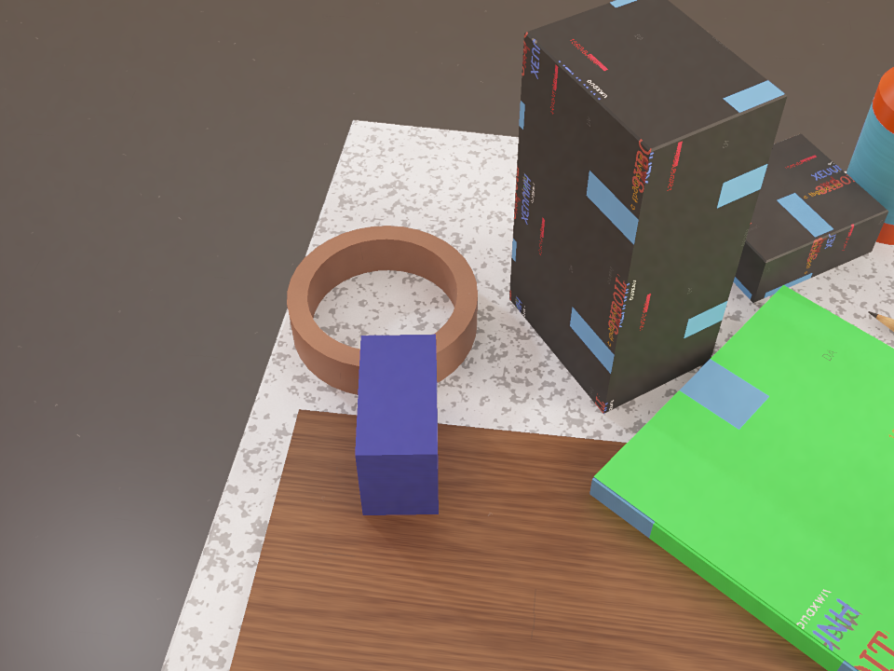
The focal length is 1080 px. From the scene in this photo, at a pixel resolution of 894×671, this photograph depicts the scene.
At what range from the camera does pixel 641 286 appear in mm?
461

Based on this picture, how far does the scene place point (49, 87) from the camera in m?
1.814

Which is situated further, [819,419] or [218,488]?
[218,488]

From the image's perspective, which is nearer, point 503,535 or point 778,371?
point 503,535

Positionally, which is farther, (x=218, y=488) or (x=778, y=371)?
(x=218, y=488)

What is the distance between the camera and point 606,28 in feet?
1.469

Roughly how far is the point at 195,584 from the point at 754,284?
31.6 cm

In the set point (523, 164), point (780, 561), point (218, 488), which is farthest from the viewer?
point (218, 488)

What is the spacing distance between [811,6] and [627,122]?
172.8cm

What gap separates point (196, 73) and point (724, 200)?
153.9 centimetres

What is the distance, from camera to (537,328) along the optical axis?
55.6 centimetres

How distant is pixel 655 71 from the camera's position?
1.407ft

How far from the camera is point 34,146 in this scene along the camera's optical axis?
1.716m

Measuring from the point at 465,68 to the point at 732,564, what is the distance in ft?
4.894

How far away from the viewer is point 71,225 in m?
1.601

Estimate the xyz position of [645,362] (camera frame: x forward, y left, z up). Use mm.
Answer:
(512, -94, -13)

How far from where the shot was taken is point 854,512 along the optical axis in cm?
47.2

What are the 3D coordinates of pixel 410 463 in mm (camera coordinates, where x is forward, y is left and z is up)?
(456, 16, -54)

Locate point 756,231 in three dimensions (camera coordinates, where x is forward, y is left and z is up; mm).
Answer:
(561, -161, 54)

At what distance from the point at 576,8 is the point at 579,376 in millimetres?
1553

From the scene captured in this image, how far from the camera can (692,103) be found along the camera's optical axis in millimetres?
416

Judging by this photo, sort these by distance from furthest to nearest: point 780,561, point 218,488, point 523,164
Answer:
point 218,488 > point 523,164 > point 780,561

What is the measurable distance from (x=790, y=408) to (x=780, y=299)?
0.227 feet
